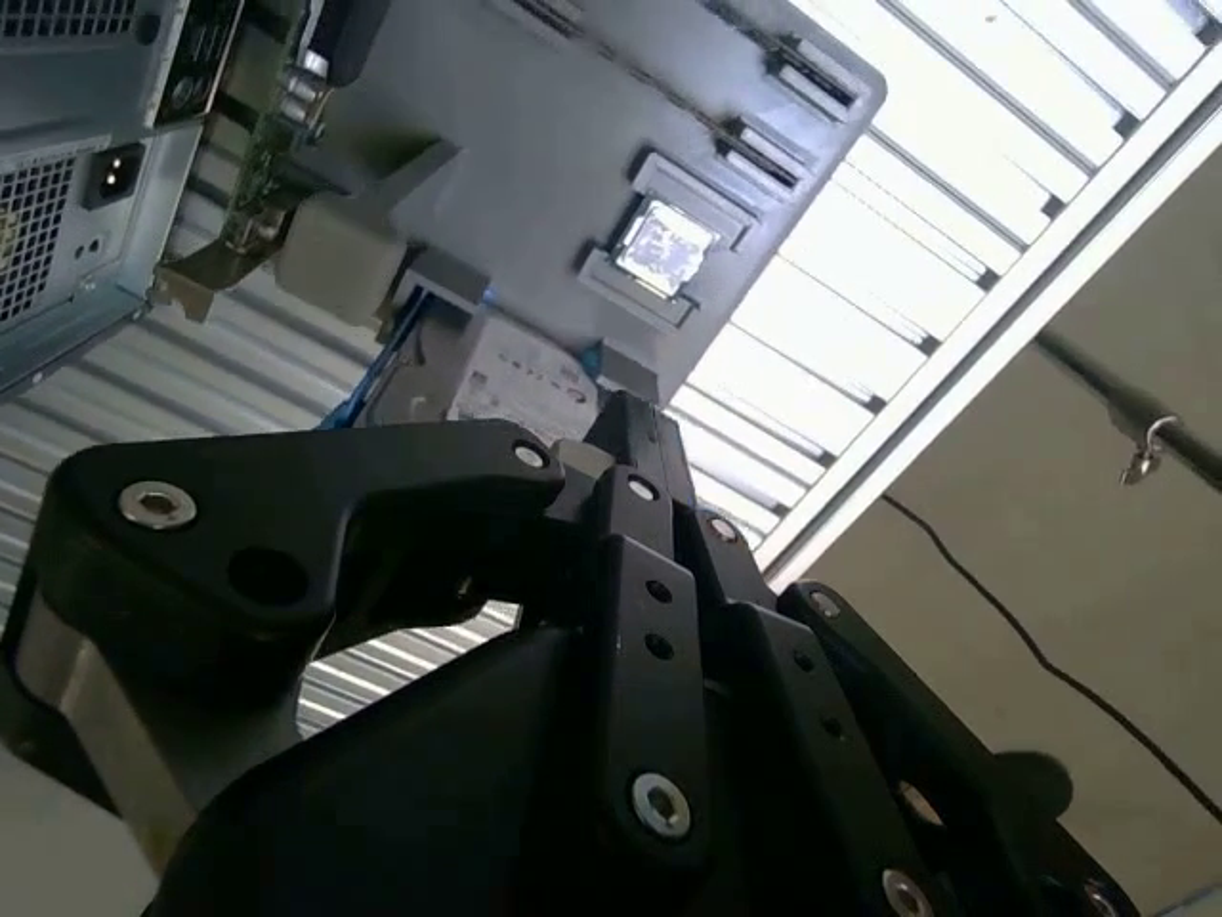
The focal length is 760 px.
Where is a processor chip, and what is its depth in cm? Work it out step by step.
Location: (663, 249)
Edge pixels: (642, 284), (685, 214)
Size in the image = sqrt((685 - 642)^2 + (284 - 214)^2) = 82 px
Real size ≈ 3.5 cm
Distance = focal length * real size / size in the image = 760 * 3.5 / 82 = 32.4 cm
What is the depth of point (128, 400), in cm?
39.3
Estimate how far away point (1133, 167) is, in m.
0.328
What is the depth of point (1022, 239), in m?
0.346
